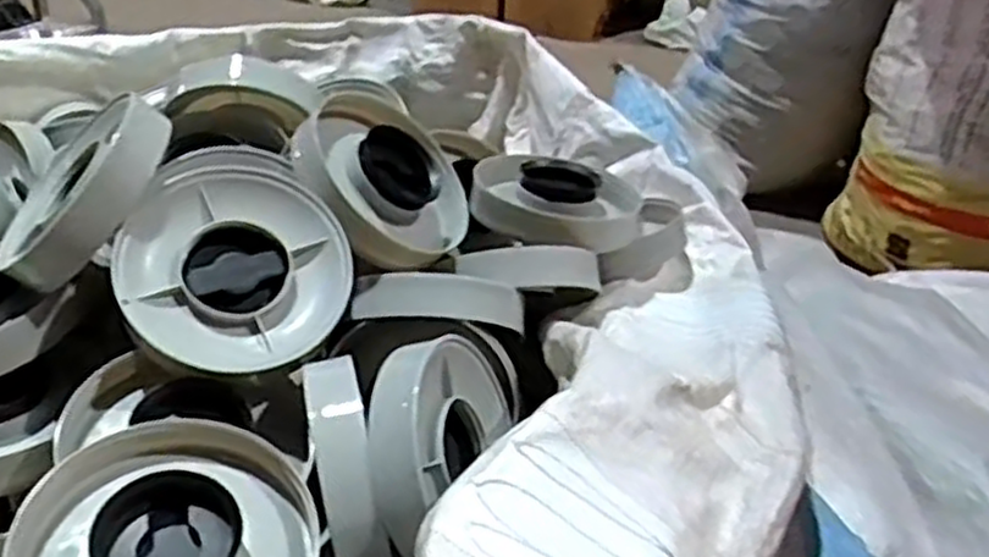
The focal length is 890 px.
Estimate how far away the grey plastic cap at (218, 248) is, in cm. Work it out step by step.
Edges: (109, 267), (354, 267)
Actual span ≈ 17.3 cm
Span in the image = 354 - 109 = 245 px
Distance = focal length × actual span / span in the image = 890 × 17.3 / 245 = 62.8 cm
